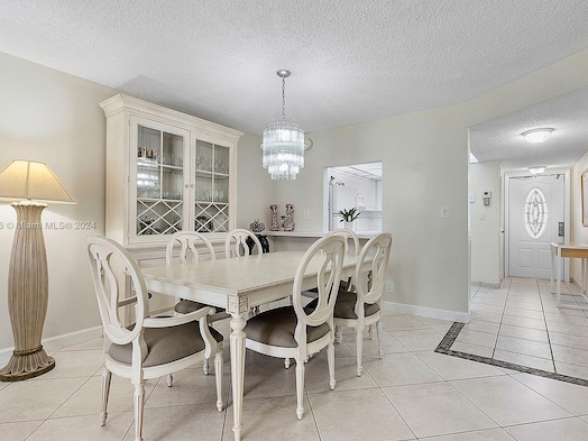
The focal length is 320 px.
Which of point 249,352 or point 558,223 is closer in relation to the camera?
point 249,352

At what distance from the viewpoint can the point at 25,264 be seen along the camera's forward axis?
7.42ft

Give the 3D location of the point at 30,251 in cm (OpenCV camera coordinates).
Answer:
(-178, 22, 228)

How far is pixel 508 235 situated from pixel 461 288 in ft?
12.1

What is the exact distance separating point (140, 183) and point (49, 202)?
0.75m

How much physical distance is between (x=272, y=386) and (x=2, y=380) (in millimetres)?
1748

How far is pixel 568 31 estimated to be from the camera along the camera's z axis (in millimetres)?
1954

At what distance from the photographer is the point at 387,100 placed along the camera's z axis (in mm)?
3196

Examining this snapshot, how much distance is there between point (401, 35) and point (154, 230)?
254 cm

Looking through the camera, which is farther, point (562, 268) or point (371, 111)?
point (562, 268)

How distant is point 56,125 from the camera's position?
2701 millimetres

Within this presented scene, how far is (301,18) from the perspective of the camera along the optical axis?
1928 millimetres

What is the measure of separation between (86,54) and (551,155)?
5529mm

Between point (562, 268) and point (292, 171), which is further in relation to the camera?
point (562, 268)

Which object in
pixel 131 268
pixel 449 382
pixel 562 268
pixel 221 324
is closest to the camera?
pixel 131 268

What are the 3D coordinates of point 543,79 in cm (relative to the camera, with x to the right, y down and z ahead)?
(194, -110, 242)

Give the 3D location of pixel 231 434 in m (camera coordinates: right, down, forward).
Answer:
(-0.30, 1.05, 1.57)

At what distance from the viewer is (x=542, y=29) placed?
1946 millimetres

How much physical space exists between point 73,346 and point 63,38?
231 centimetres

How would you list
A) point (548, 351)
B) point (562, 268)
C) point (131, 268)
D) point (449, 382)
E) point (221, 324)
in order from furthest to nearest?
point (562, 268) > point (221, 324) > point (548, 351) > point (449, 382) > point (131, 268)

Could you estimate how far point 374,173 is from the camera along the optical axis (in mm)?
6764

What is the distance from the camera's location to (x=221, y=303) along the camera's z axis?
1.57 metres

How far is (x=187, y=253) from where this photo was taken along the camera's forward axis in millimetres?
3327
